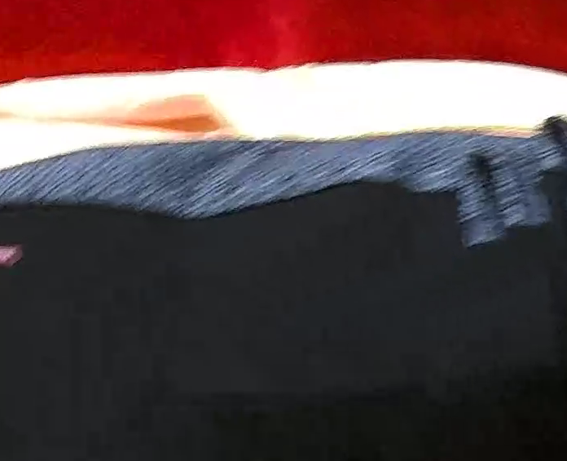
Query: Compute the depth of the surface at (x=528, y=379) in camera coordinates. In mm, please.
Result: 185 millimeters
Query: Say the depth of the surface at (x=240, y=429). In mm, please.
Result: 193 millimeters
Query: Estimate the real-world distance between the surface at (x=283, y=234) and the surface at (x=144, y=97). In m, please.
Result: 0.132 meters
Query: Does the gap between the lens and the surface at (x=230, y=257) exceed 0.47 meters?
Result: no
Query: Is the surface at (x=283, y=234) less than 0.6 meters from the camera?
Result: yes
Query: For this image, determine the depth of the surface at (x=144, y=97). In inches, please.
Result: 11.6 inches
